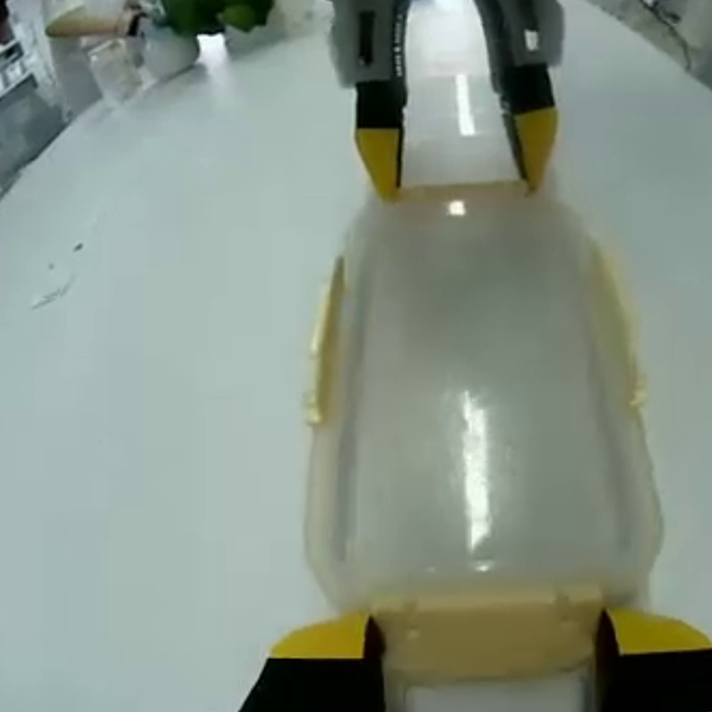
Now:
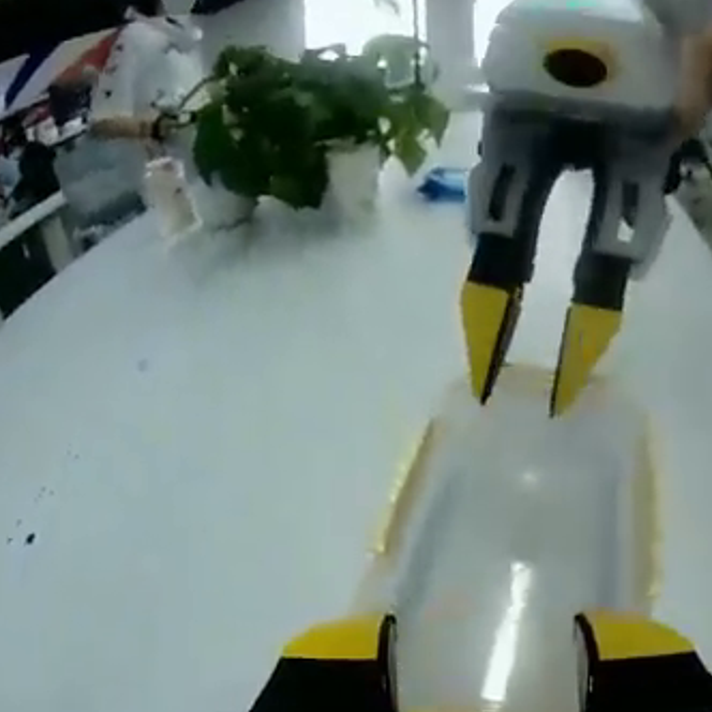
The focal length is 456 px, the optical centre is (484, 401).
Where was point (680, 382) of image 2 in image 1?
[580, 45]
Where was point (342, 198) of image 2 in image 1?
[286, 10]
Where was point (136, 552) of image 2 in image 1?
[193, 185]
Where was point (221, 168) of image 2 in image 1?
[179, 15]
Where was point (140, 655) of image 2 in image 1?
[211, 219]
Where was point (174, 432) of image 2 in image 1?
[203, 136]
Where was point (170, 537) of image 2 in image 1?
[224, 163]
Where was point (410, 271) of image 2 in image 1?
hidden
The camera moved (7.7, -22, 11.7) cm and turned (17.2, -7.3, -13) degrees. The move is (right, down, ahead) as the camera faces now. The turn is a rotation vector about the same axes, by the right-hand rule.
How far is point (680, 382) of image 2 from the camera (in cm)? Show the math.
Match in image 1: (580, 45)
Lens distortion: too large to triangulate
Depth ~ 35.3 cm
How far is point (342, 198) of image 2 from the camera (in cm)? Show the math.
Match in image 1: (286, 10)
Lens distortion: too large to triangulate
Depth ~ 53.8 cm
